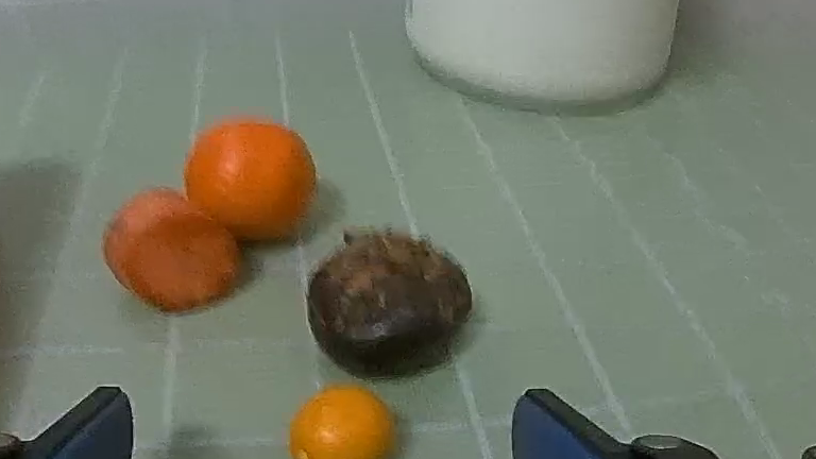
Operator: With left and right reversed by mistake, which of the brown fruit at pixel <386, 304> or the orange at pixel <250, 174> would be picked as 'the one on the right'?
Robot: the orange
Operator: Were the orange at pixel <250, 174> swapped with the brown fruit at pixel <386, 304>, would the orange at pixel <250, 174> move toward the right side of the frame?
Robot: yes
